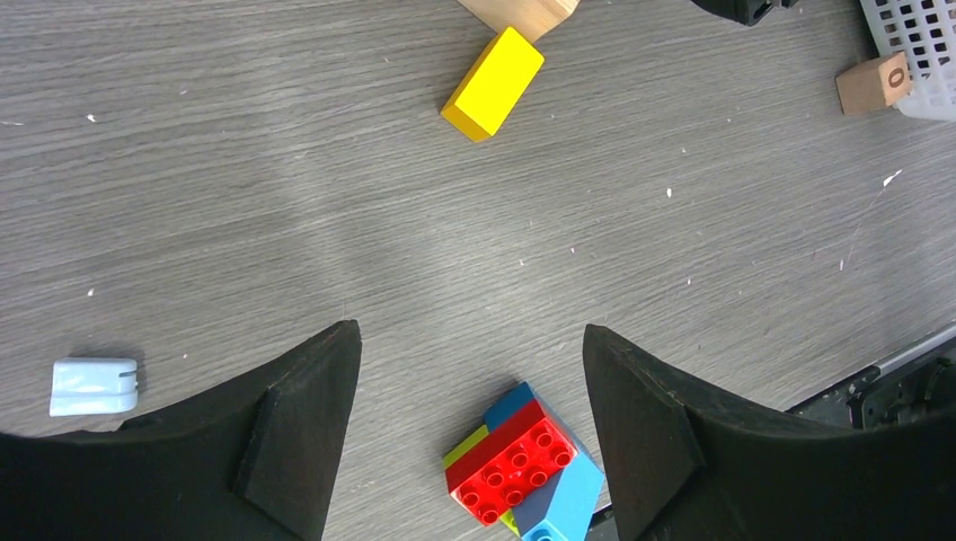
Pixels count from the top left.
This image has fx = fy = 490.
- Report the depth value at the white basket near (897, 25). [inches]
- About 13.4 inches
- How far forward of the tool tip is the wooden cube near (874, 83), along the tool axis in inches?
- About 9.4 inches
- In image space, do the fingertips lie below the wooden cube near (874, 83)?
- Yes
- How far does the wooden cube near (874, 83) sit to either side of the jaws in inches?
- Right 11.2 inches
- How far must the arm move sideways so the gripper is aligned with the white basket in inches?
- Right 11.8 inches
